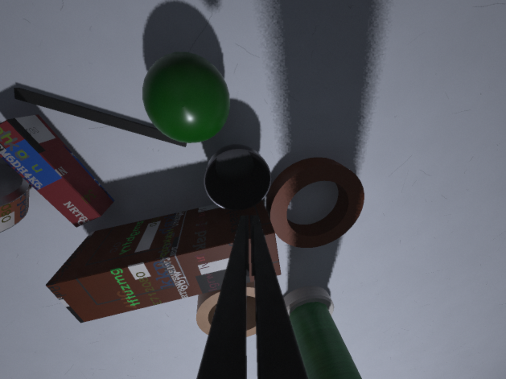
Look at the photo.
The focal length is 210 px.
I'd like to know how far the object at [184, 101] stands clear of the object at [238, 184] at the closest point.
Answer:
14 mm
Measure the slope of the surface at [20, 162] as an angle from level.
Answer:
0 deg
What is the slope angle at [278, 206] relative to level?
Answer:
0 deg
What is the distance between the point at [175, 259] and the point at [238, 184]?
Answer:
100 mm
